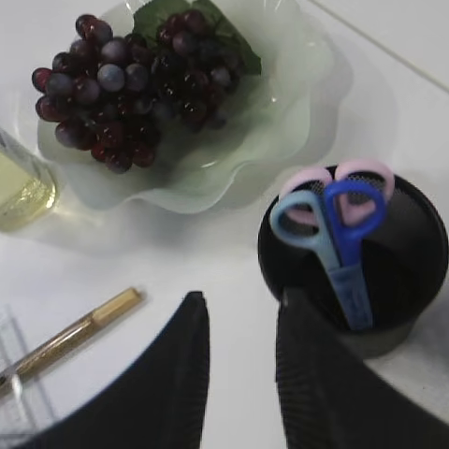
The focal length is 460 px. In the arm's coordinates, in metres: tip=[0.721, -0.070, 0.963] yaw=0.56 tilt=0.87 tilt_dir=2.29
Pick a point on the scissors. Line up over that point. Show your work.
Scissors: pixel (337, 235)
Spot straight below the gripper: (290, 367)
Error right in the picture ≈ 0.032 m
Error up in the picture ≈ 0.051 m
Picture right, in the arm's axes = (cos(yaw), sin(yaw)) = (cos(0.56), sin(0.56)) = (0.847, 0.531)
Picture up, in the arm's axes = (-sin(yaw), cos(yaw)) = (-0.531, 0.847)
Move = error right · picture right + error up · picture up = 0.032 · (0.847, 0.531) + 0.051 · (-0.531, 0.847) = (0.000, 0.060) m
New position = tip + move = (0.721, -0.070) + (0.000, 0.060) = (0.721, -0.010) m
Distance to move = √(0.000² + 0.060²) = 0.060 m
Lined up already (within 0.02 m)? 0.060 ≥ 0.02, so no
